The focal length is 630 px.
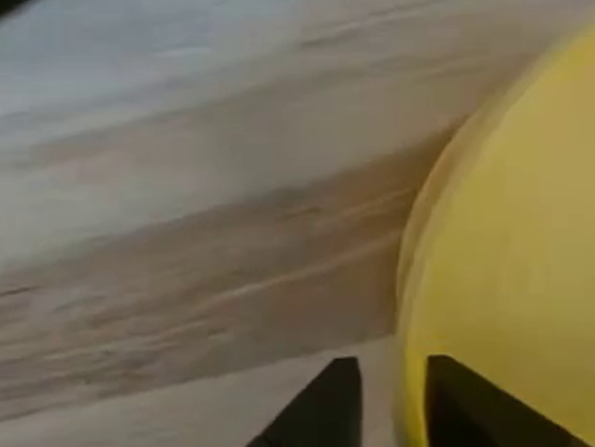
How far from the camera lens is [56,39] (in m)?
0.117

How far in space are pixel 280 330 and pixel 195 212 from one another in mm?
30

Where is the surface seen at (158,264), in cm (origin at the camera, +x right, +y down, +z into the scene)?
(-2.7, 0.9, 12.6)

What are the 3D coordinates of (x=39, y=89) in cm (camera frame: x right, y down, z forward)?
(-4.6, -2.4, 11.8)

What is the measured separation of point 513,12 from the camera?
12.5 cm

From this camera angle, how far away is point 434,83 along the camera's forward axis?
12.6 centimetres

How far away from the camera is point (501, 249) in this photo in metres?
0.116

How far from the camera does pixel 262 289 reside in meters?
0.130

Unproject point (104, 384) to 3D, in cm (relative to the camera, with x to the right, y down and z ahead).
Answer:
(-4.0, 3.4, 13.0)

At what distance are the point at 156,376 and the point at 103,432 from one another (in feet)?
0.056

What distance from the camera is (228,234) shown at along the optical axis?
0.416 ft

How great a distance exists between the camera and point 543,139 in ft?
0.372

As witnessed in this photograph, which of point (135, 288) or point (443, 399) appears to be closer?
point (443, 399)

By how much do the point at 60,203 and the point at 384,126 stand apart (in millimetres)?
64

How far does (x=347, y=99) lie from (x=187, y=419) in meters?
0.075

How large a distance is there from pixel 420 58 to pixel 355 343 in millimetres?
61

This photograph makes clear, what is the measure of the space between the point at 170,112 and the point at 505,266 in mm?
70

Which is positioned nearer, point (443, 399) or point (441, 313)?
point (443, 399)

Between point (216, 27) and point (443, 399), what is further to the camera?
point (216, 27)

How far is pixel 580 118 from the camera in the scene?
11.3 centimetres

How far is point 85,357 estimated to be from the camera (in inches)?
5.04
